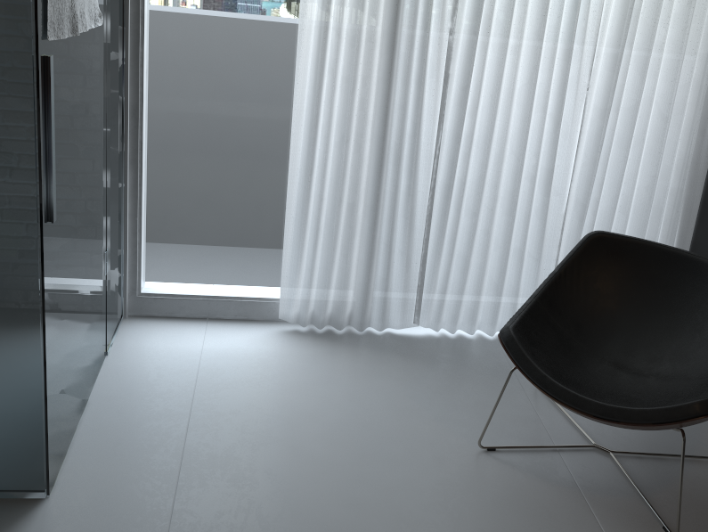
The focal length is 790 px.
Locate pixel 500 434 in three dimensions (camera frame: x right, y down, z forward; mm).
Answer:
(530, 607, 2886)

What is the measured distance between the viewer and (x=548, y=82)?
10.5 feet

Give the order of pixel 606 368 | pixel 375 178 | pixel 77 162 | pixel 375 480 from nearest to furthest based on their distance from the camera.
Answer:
pixel 77 162, pixel 375 480, pixel 606 368, pixel 375 178

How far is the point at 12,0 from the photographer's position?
1.86 meters

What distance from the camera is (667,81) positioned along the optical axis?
3.24 meters

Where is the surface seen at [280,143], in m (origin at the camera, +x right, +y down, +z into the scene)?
(-0.31, -0.52, 3.32)

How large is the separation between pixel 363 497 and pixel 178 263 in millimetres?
1459

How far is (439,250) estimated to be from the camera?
341 centimetres

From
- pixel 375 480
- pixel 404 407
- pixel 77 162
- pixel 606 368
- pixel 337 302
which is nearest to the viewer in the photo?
pixel 77 162

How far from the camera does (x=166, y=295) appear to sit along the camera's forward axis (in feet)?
11.4

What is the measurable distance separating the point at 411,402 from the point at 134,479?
1.05 m

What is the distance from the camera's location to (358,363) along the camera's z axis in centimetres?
328

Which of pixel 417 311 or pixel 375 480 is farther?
pixel 417 311

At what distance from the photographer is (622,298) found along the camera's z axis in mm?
2938

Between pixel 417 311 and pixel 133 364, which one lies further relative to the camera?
pixel 417 311

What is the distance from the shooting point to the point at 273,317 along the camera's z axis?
11.7 feet

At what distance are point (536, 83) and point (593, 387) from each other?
125 cm

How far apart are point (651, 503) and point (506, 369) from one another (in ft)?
2.91

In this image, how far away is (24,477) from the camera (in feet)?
7.72

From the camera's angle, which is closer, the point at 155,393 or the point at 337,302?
the point at 155,393

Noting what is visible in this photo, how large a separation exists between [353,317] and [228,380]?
706 millimetres

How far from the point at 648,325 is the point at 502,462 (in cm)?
74

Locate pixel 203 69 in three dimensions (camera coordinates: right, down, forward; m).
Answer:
(-0.61, -0.80, 3.17)
